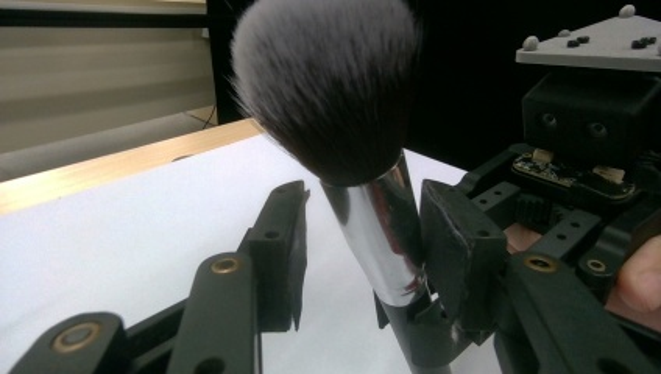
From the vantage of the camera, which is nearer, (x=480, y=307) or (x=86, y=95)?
(x=480, y=307)

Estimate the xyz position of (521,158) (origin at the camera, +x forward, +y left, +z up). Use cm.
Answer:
(17.1, -9.7, 1.5)

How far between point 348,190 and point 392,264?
0.027 metres

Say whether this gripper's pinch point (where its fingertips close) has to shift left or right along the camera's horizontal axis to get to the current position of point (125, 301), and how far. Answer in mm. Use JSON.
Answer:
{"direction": "left", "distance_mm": 154}

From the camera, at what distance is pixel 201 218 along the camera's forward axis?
323 mm

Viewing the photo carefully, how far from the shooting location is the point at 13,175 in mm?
1246

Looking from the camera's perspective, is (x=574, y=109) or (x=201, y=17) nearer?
(x=574, y=109)

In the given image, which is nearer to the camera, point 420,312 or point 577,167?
point 420,312

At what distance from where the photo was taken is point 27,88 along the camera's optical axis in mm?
1141

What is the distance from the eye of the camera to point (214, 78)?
128.7 centimetres

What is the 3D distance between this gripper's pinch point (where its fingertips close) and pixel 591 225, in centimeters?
9.4

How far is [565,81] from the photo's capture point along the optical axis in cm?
14.7

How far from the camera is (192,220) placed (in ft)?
1.049

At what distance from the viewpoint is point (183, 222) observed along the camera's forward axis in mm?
317

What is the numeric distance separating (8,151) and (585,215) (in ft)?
5.307

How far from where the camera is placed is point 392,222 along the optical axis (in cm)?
8.9

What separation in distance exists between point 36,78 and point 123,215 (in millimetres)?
1238

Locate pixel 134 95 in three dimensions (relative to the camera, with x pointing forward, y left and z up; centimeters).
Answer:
(145.3, 84.9, 39.4)

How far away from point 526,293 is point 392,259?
1.49 inches

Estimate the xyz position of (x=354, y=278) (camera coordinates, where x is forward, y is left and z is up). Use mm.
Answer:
(284, -20, -77)

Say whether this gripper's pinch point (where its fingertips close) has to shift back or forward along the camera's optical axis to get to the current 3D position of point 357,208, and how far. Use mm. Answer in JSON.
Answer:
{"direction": "back", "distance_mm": 27}

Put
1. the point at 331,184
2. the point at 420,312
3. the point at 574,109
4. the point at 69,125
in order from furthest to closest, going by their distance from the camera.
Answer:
the point at 69,125, the point at 574,109, the point at 420,312, the point at 331,184

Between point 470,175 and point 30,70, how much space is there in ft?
4.917

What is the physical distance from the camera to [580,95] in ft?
0.456

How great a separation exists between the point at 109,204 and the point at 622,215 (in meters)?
0.378

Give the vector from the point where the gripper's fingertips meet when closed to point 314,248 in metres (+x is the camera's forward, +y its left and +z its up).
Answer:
(0.197, 0.025, -0.049)

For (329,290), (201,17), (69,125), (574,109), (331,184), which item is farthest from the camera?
(69,125)
